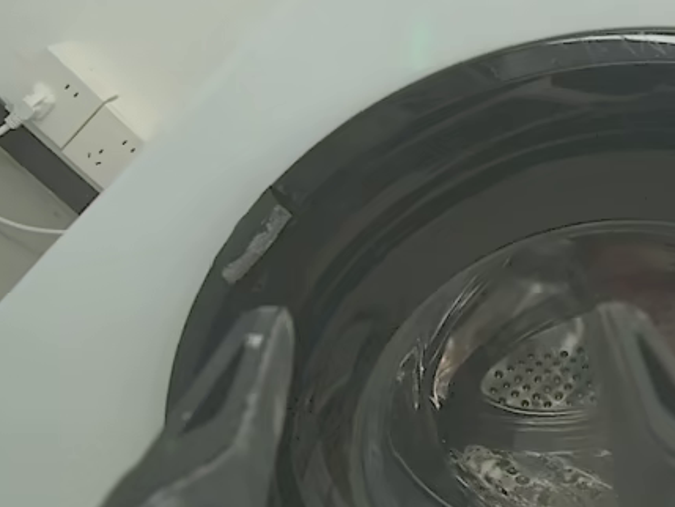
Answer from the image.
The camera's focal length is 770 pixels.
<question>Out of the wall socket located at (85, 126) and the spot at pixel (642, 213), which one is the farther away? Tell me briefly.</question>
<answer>The more distant is the wall socket located at (85, 126).</answer>
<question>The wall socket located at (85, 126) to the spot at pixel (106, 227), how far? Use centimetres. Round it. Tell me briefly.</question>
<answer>~69 cm</answer>
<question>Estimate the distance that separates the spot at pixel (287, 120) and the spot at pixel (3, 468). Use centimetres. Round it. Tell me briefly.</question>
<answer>It's about 30 cm.</answer>
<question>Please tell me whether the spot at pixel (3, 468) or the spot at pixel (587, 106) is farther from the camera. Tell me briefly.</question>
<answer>The spot at pixel (3, 468) lies farther out.</answer>
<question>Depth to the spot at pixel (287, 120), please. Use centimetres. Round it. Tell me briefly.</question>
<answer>39 cm or so.</answer>
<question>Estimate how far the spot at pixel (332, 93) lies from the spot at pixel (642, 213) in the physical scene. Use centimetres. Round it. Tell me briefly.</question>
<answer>The distance is about 16 cm.</answer>
